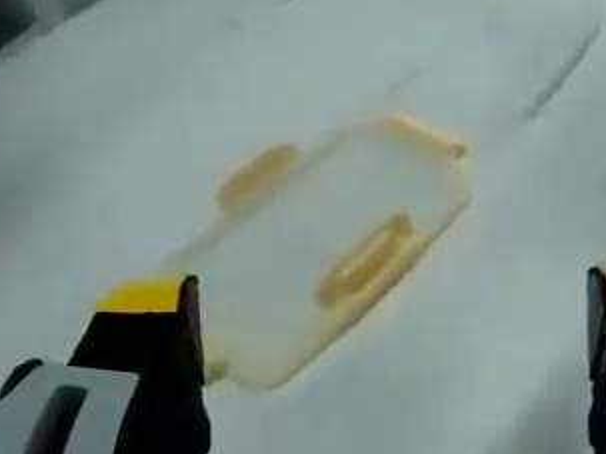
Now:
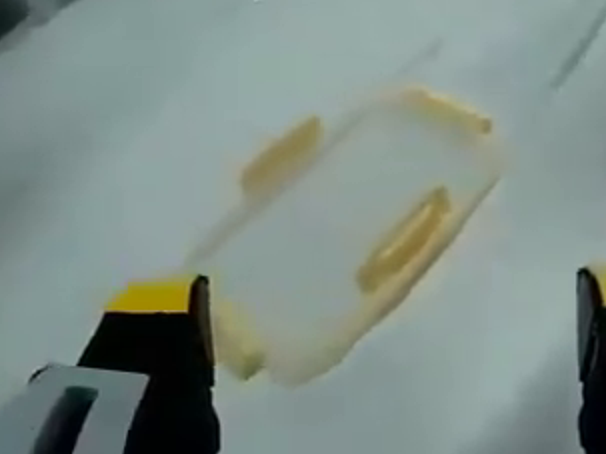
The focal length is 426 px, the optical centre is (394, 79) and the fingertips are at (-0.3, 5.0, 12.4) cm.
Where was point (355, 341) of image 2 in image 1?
[315, 355]
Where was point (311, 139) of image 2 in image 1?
[285, 161]
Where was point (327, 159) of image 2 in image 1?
[301, 179]
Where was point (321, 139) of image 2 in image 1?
[296, 160]
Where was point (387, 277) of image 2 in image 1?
[346, 295]
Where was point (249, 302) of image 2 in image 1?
[217, 313]
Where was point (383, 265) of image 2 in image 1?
[342, 283]
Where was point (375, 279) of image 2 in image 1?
[334, 296]
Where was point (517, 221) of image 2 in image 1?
[487, 242]
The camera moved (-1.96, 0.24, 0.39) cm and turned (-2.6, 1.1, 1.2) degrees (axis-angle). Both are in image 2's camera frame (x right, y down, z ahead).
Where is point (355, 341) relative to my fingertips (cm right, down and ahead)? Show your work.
Match in image 1: (315, 355)
Lens distortion: too large to triangulate
Depth by eye ≈ 16.7 cm
Right of the camera ≈ -1.8 cm
Down from the camera ≈ 11.9 cm
Offset = (right, down, depth) − fingertips = (-1.8, 11.9, 16.7) − (-0.3, 5.0, 12.4) = (-1.5, 6.9, 4.3) cm
Between the fingers? no
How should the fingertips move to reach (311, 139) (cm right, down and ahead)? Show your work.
Match in image 1: (285, 161)
Lens distortion: small
Without the rotation = (285, 161) rotated by (2.6, -1.1, -1.2) degrees = (279, 144)
Shift in x = 279 − 311 = -32 px
Pixels from centre = 279 − 394 = -115 px
Depth = (focal length × move right − pixels from centre × move ahead) ÷ shift = (426 × (-1.96) − (-115) × 0.39) ÷ (-32) = (-834.96 − (-44.85)) ÷ (-32) = -790.11 ÷ (-32) = 24.7 cm
Right of the camera = (x − centre x) × depth ÷ focal length = (311 − 394) × 24.7 ÷ 426 = -4.8 cm
Down from the camera = (y − centre y) × depth ÷ focal length = (139 − 79) × 24.7 ÷ 426 = 3.5 cm
Offset = (right, down, depth) − fingertips = (-4.8, 3.5, 24.7) − (-0.3, 5.0, 12.4) = (-4.5, -1.5, 12.3) cm
Between the fingers? no
